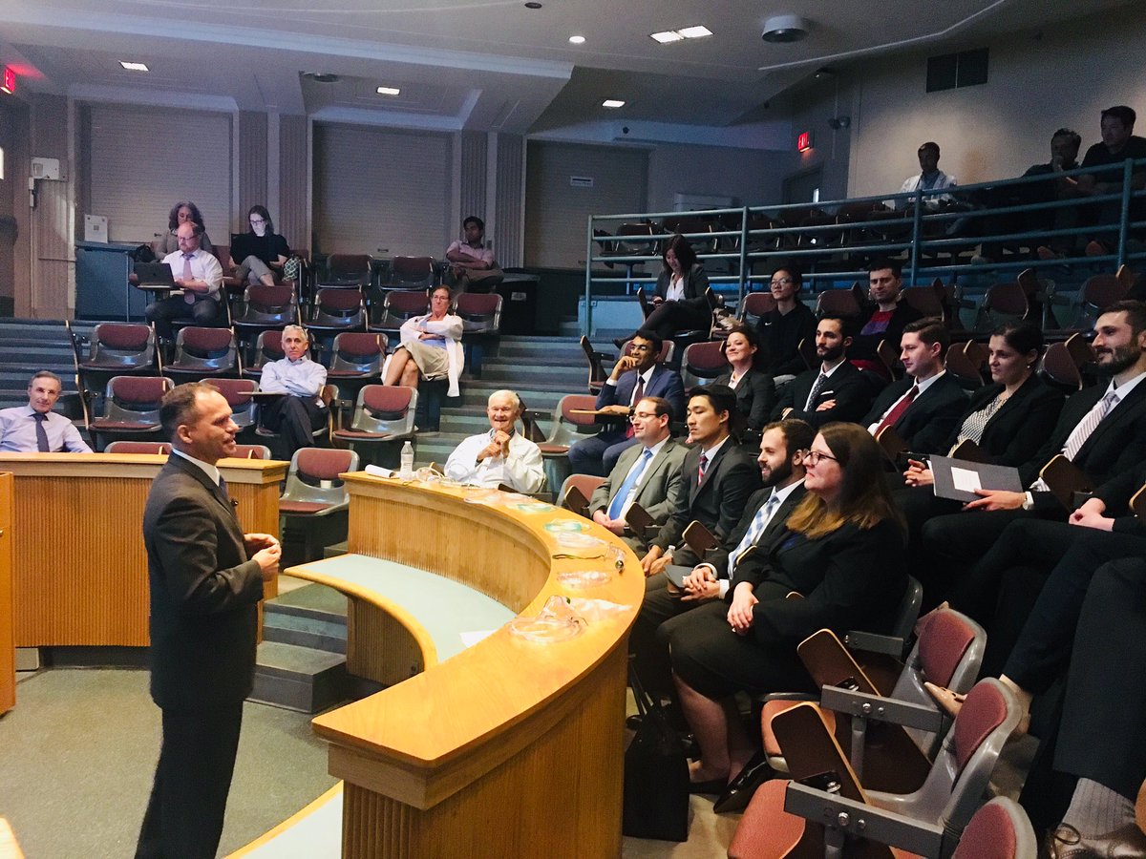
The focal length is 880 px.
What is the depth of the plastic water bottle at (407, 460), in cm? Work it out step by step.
Edges: (409, 440), (405, 479)
True size ≈ 17.8 cm
Size in the image = √((409 − 405)² + (479 − 440)²) = 39 px
Depth = focal length × true size ÷ size in the image = 880 × 17.8 ÷ 39 = 401.6 cm
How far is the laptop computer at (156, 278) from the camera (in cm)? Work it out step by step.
Edges: (131, 283), (175, 283)
True size ≈ 39.0 cm
Size in the image = 175 − 131 = 44 px
Depth = focal length × true size ÷ size in the image = 880 × 39.0 ÷ 44 = 780.0 cm
